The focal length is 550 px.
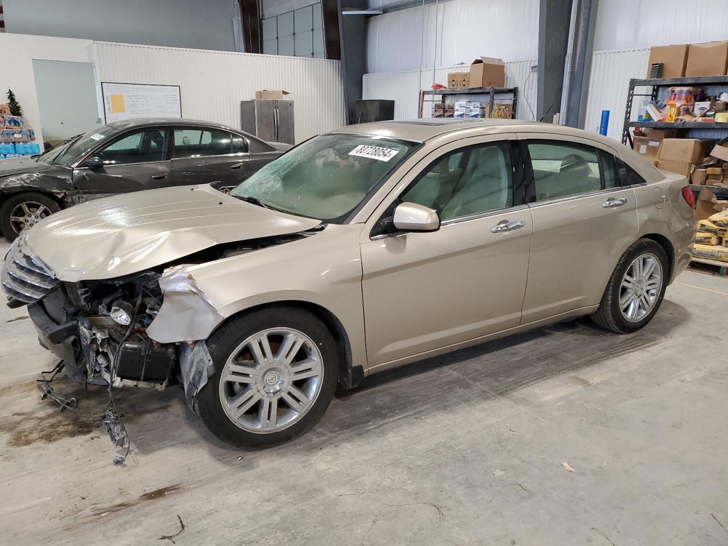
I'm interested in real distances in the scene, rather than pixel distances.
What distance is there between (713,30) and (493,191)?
6.55 m

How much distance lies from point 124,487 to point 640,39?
922 cm

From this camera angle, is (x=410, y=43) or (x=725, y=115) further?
(x=410, y=43)

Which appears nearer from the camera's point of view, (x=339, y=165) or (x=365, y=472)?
(x=365, y=472)

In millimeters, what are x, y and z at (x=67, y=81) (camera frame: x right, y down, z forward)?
(-7200, -4660, 13375)

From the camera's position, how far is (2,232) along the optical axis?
651 cm

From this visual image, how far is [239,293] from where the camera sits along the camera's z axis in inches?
93.1

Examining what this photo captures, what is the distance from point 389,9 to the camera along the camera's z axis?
13.7m

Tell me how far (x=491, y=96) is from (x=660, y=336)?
703 centimetres

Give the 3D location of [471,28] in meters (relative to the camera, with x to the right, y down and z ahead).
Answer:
(2.24, -5.11, 11.49)

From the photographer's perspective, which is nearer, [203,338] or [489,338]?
[203,338]

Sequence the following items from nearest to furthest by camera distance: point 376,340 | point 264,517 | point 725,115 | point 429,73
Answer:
point 264,517, point 376,340, point 725,115, point 429,73

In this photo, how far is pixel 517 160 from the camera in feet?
10.7

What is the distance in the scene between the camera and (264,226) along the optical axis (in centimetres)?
269

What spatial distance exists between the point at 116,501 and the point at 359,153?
2120mm

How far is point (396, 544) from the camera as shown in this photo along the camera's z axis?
210 centimetres

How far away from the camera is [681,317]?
456cm

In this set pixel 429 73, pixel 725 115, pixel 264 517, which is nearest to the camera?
pixel 264 517

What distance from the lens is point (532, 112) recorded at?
10.1 metres

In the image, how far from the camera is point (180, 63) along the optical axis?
40.5 feet

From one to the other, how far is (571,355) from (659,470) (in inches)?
49.4

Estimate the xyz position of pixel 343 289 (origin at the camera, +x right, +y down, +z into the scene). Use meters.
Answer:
(-0.10, 0.08, 2.64)

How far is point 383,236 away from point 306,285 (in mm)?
487
